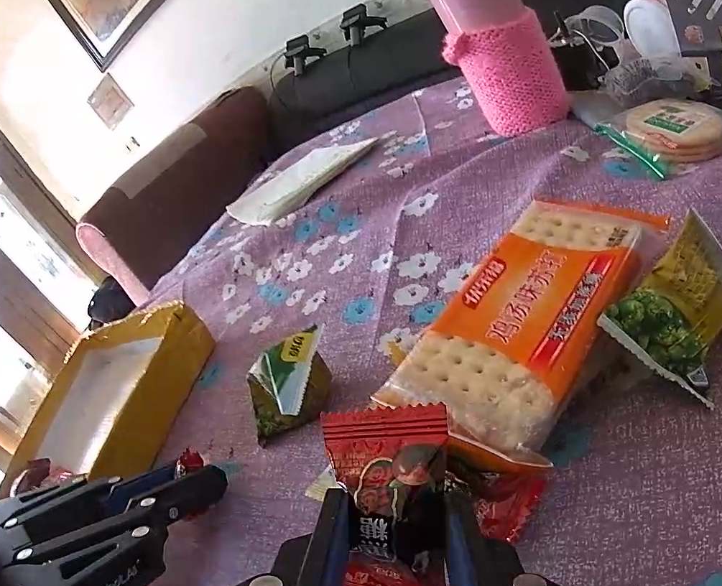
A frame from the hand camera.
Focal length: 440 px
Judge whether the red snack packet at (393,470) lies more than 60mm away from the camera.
Yes
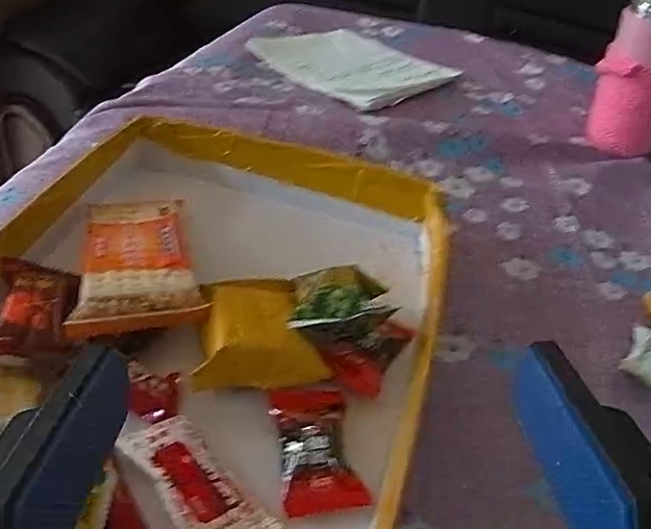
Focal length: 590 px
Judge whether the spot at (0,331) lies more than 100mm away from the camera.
Yes
